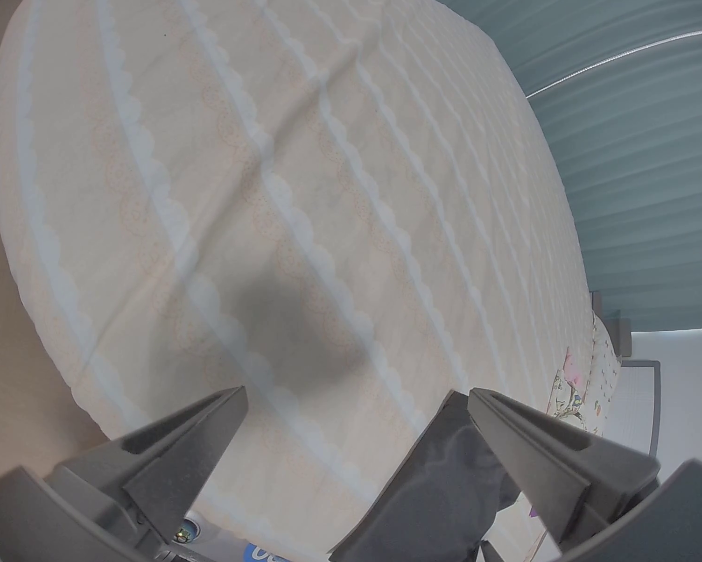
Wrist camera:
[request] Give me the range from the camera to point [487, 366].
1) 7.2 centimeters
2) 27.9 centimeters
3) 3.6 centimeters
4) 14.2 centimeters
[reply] 2
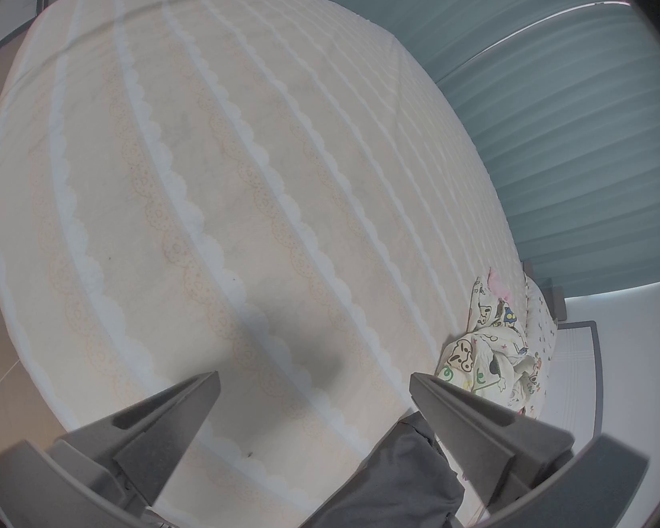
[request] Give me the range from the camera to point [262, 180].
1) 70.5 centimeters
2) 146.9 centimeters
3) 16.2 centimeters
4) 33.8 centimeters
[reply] 3
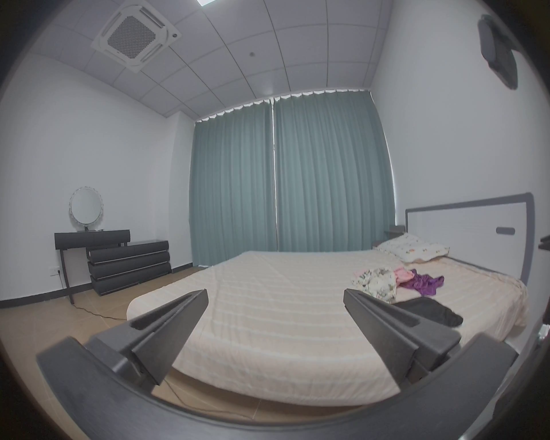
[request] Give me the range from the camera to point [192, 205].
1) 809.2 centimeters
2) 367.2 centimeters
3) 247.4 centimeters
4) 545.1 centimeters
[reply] 3
